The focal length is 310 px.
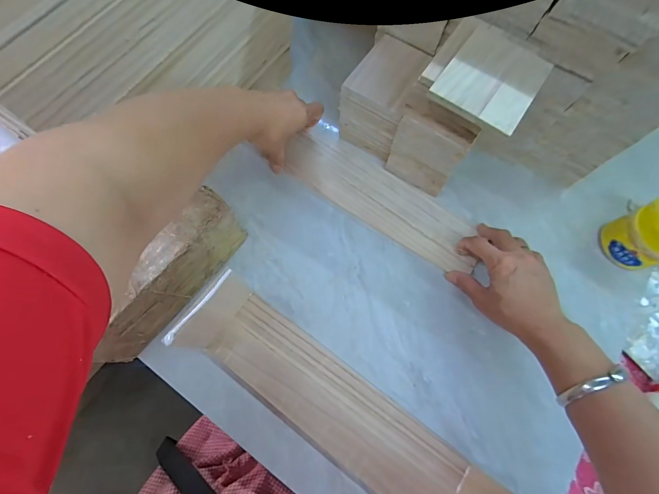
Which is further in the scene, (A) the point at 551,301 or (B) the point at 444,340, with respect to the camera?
(B) the point at 444,340

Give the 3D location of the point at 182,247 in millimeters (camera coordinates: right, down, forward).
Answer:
(-152, 0, 321)

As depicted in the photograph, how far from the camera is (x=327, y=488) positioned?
34.8 centimetres

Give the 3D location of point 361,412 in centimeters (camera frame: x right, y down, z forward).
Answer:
(3.7, 19.5, 36.8)

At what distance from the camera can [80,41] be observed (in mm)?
234

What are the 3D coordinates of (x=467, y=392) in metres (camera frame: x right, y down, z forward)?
(0.170, 0.179, 0.388)

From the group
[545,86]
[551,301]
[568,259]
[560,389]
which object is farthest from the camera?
[568,259]

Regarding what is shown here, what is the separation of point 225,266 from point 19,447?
0.328 m

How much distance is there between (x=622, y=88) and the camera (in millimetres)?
351

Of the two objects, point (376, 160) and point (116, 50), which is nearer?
point (116, 50)

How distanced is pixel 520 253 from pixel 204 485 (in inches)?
18.10

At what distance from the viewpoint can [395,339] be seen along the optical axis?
0.405m

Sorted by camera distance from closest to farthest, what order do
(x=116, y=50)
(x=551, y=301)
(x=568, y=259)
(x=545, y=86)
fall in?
1. (x=116, y=50)
2. (x=551, y=301)
3. (x=545, y=86)
4. (x=568, y=259)

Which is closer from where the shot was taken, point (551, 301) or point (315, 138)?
point (551, 301)

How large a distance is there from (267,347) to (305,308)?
0.221 ft

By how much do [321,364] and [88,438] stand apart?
0.940 m

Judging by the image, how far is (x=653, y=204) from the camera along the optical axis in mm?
408

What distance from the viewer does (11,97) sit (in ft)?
0.705

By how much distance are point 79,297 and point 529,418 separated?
0.470m

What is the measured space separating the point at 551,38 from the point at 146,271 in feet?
1.598

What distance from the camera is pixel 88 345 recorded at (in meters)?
0.123

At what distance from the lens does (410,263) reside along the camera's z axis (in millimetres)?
437

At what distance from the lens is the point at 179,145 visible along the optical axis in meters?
0.207
